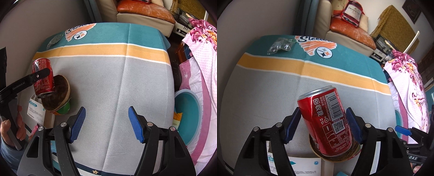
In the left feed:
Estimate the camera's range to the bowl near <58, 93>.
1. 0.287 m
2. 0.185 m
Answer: 2. 0.185 m
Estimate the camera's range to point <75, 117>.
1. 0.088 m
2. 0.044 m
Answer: 1. 0.088 m
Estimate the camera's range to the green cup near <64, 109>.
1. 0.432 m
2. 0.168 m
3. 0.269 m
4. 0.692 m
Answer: 2. 0.168 m
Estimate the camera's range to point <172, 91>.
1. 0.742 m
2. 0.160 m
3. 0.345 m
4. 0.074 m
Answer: 2. 0.160 m
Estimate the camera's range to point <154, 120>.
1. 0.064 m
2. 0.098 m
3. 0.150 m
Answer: 3. 0.150 m
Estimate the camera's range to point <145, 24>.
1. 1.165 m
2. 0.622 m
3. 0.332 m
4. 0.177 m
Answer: 2. 0.622 m
